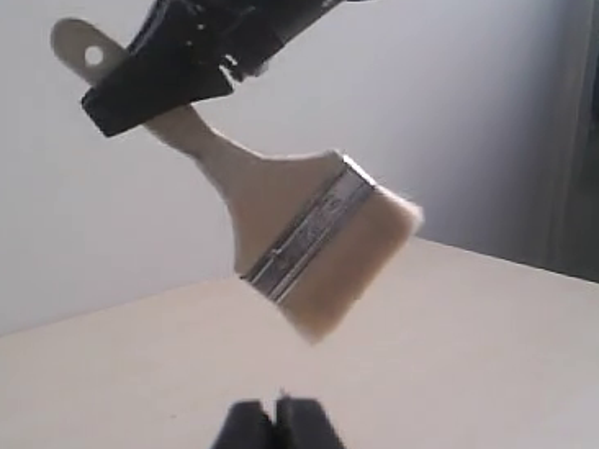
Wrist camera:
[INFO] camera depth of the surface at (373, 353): 72.7 cm.
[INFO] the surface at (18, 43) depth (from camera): 69.0 cm.
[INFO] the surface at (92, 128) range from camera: 75.8 cm.
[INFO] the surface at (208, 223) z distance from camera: 88.7 cm.
